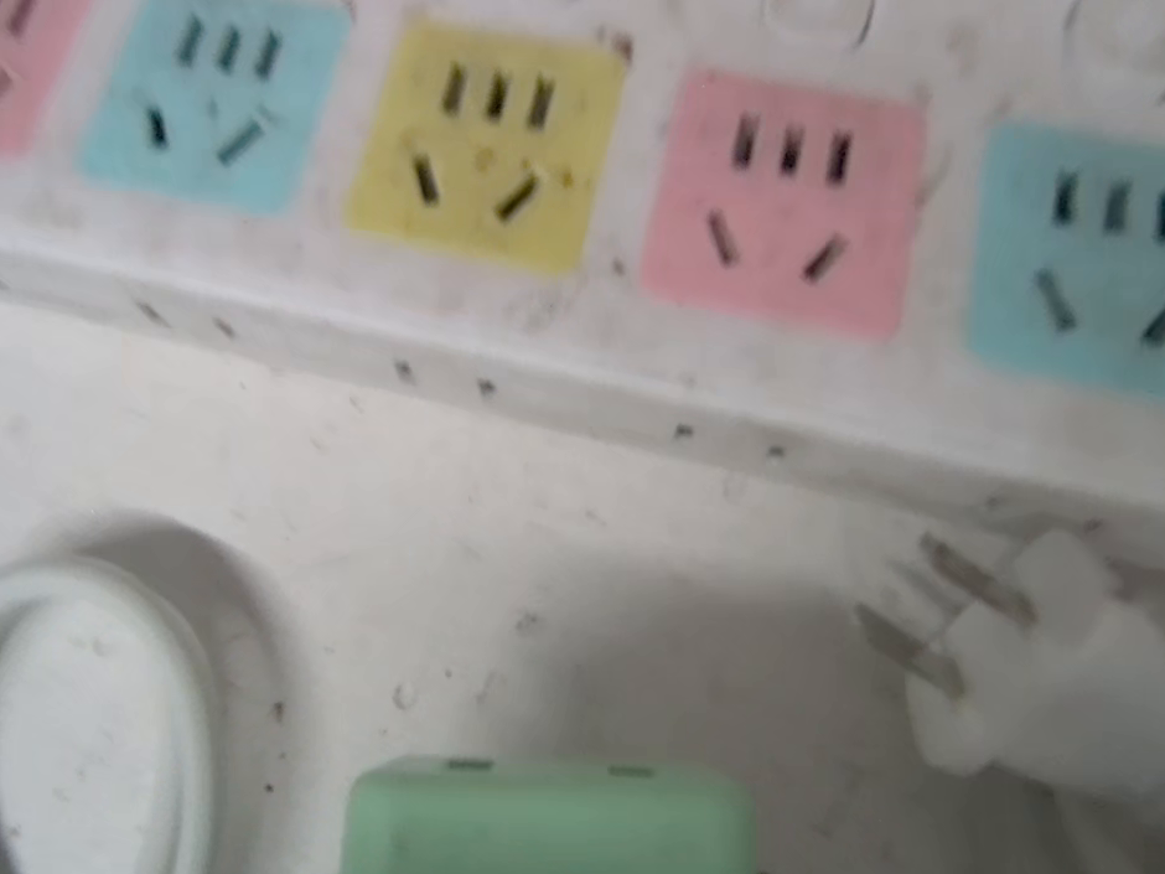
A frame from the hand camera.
Query: After a horizontal flip of the picture, would the free pink socket near (783, 221) sit further to the left or right than the power strip near (982, 221)?
a. right b. left
Result: a
Query: Reading the photo row by row from the top, which of the power strip near (982, 221) or the plug near (1047, 686) would you reach first?
a. the plug b. the power strip
Result: b
Query: If the free pink socket near (783, 221) were turned to face away from the plug near (1047, 686), which way would it face in the image, left or right?
a. right b. left
Result: b
